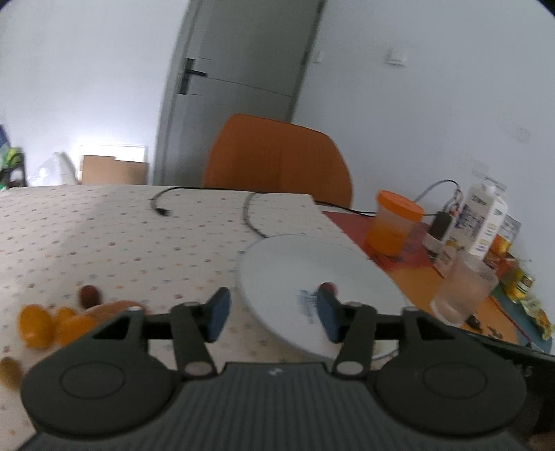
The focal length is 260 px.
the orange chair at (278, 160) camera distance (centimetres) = 77.6
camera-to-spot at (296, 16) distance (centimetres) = 130.3
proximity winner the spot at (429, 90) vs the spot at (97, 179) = spot at (429, 90)
